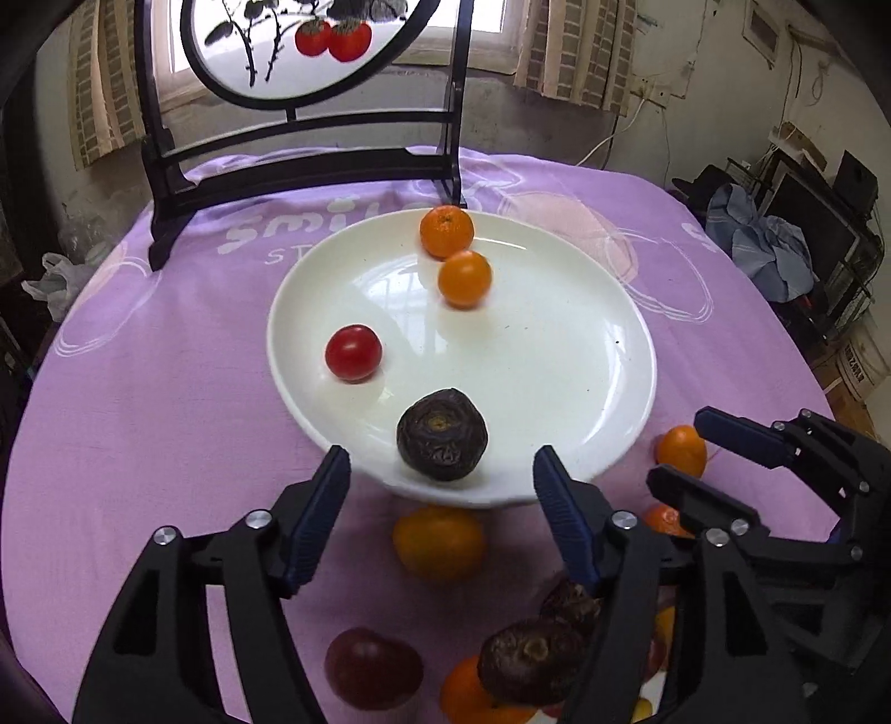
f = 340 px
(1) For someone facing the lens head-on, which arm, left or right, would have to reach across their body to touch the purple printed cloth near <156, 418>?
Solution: left
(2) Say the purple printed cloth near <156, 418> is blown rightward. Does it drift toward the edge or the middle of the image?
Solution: the middle
